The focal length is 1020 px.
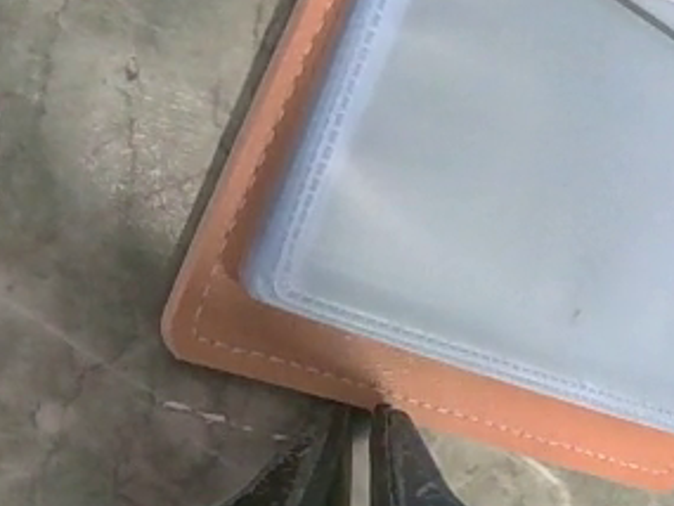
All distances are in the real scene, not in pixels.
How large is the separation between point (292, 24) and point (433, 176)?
0.027 meters

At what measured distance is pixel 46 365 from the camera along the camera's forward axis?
12.9 cm

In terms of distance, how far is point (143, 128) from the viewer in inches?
4.95

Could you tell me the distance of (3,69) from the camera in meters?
0.117

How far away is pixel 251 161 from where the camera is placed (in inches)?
5.09

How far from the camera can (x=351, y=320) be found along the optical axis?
0.136m

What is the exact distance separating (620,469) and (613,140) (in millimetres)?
63

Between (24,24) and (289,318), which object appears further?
(289,318)

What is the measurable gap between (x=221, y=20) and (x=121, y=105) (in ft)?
0.052

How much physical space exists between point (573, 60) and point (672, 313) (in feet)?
0.159

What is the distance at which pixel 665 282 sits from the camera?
161mm

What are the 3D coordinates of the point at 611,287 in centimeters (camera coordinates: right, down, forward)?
(4.3, 0.5, 15.5)

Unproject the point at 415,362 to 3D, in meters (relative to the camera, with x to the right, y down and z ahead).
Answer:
(0.012, 0.016, 0.148)

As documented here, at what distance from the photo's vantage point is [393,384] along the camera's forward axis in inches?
5.88

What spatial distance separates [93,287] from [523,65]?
0.063m

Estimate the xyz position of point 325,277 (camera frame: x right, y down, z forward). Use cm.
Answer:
(-0.1, 0.3, 13.2)

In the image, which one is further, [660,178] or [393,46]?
[660,178]

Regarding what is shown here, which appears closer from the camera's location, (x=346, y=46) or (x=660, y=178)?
(x=346, y=46)

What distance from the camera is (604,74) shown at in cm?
14.3

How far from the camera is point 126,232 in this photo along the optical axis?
128 millimetres

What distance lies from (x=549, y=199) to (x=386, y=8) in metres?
0.038
